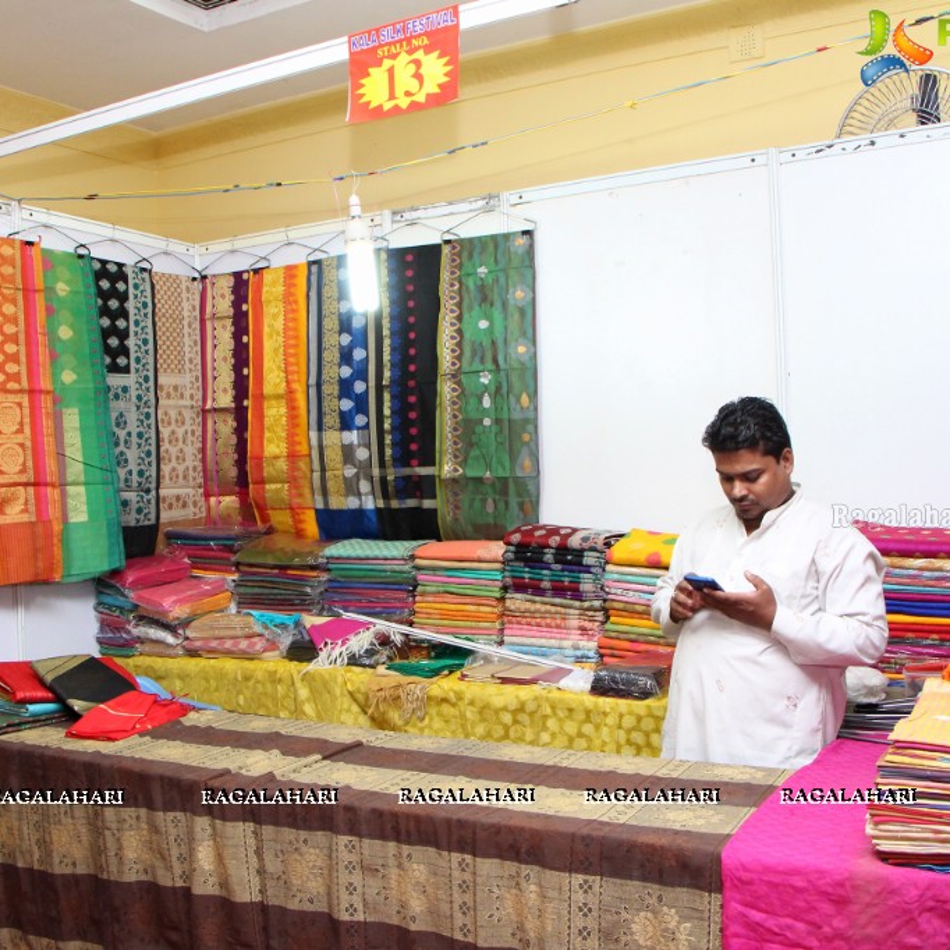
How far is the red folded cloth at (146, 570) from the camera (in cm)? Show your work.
Endpoints: (101, 579), (190, 564)
Real size ≈ 36.3 cm
Size in the image = √((190 - 101)² + (579 - 564)²) = 90 px
Focal length ≈ 1050 px
Distance from the camera = focal length × real size / size in the image = 1050 × 36.3 / 90 = 423.5 cm
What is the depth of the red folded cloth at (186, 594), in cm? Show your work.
Endpoints: (135, 604), (226, 582)
Real size ≈ 37.0 cm
Size in the image = √((226 - 135)² + (604 - 582)²) = 94 px
Distance from the camera = focal length × real size / size in the image = 1050 × 37.0 / 94 = 413.3 cm
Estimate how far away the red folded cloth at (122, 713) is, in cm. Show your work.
Endpoints: (70, 737), (173, 698)
Real size ≈ 29.1 cm
Size in the image = √((173 - 70)² + (737 - 698)²) = 110 px
Distance from the camera = focal length × real size / size in the image = 1050 × 29.1 / 110 = 277.8 cm
